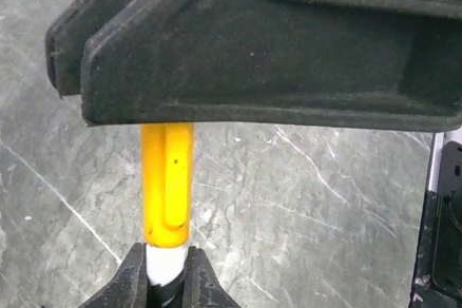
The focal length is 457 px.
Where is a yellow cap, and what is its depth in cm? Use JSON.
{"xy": [167, 184], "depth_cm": 9.6}
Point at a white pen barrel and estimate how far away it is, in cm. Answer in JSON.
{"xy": [167, 264], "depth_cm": 10.9}
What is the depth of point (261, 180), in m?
0.462
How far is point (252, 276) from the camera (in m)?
0.408
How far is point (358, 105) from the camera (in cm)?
9.1
